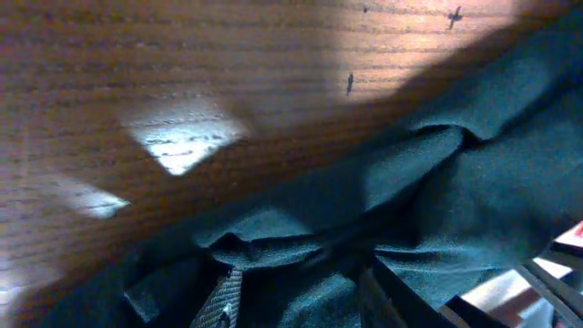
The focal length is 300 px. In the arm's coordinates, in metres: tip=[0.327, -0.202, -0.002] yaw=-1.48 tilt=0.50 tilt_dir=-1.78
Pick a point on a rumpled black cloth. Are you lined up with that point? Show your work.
Rumpled black cloth: pixel (437, 200)
Going straight down, the gripper lands at: (287, 263)
Gap right in the picture ≈ 0.055 m
Gap up in the picture ≈ 0.012 m
Picture right, in the arm's axes = (cos(yaw), sin(yaw)) = (cos(-1.48), sin(-1.48)) = (0.091, -0.996)
Picture up, in the arm's axes = (-sin(yaw), cos(yaw)) = (0.996, 0.091)
Move = gap right × picture right + gap up × picture up = 0.055 × (0.091, -0.996) + 0.012 × (0.996, 0.091) = (0.017, -0.054) m
Goal = tip + move = (0.327, -0.202) + (0.017, -0.054) = (0.344, -0.256) m
Length of the move = √(0.017² + (-0.054)²) = 0.057 m
Lined up (within 0.02 m)? 0.057 ≥ 0.02, so no
